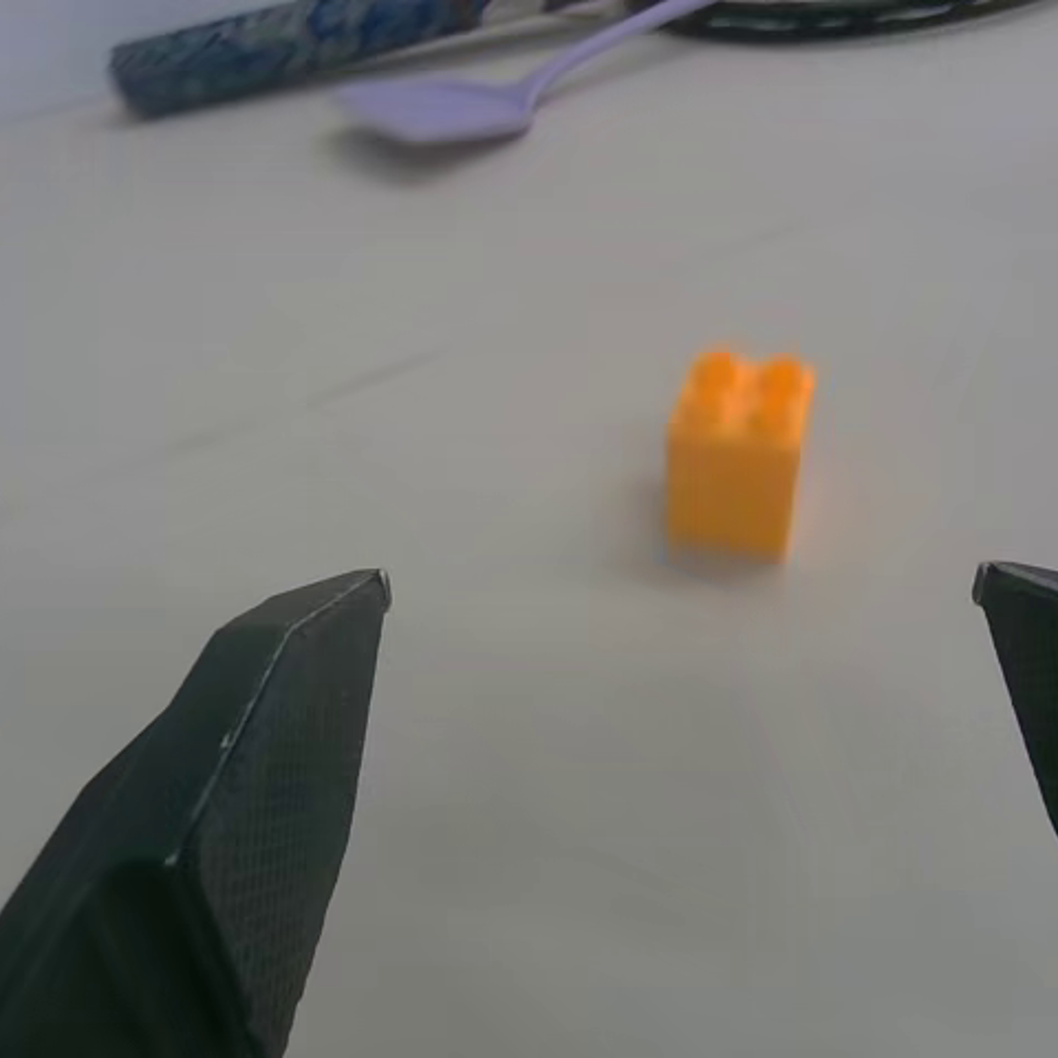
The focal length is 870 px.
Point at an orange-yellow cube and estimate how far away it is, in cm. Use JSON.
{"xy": [737, 424], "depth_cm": 18.1}
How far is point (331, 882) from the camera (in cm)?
7.9
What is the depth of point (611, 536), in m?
0.198
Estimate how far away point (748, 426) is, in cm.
17.9
